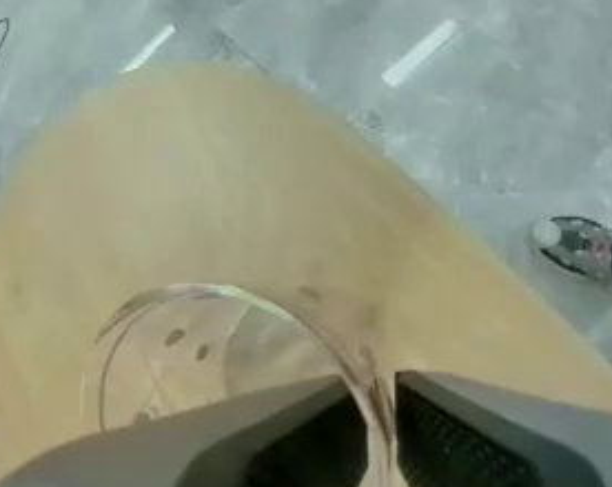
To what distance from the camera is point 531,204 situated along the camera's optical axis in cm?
50.6

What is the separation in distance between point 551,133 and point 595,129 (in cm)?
10.1

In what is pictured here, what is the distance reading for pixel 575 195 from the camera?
48.1cm

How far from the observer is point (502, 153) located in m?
0.520

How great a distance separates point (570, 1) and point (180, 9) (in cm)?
97.3

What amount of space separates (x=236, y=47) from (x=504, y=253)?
715 mm

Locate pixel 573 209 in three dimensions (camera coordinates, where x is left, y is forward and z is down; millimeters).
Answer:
(-480, 483, -52)

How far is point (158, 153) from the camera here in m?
0.178

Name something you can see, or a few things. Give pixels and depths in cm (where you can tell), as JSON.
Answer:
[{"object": "round wooden table", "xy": [209, 182], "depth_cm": 16.9}, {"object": "cup", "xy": [187, 348]}]

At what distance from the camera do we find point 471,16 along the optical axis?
54.4 centimetres

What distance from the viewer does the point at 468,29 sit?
21.43 inches

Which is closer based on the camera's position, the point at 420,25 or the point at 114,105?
the point at 114,105

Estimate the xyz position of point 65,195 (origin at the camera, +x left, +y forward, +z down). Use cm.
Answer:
(15.2, 19.3, -2.6)

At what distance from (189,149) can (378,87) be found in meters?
0.527

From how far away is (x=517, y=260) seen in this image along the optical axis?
0.513 metres

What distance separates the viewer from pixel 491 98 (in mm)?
528

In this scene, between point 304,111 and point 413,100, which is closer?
point 304,111

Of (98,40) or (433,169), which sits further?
(98,40)
